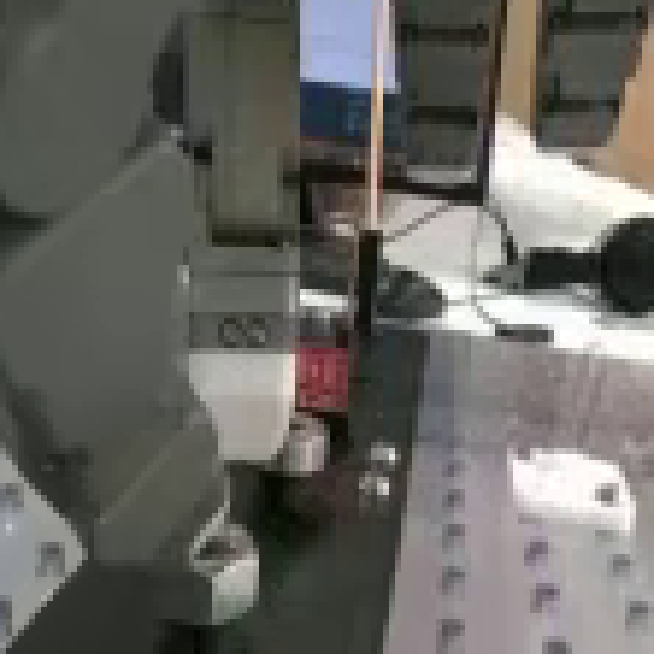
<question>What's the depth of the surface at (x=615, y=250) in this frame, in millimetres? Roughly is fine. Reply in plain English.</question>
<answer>Looks like 1009 mm.</answer>
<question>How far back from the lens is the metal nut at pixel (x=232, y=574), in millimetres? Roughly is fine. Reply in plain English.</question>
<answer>It's roughly 143 mm from the lens.</answer>
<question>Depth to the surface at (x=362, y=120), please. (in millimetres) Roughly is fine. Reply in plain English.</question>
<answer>The depth is 1103 mm.</answer>
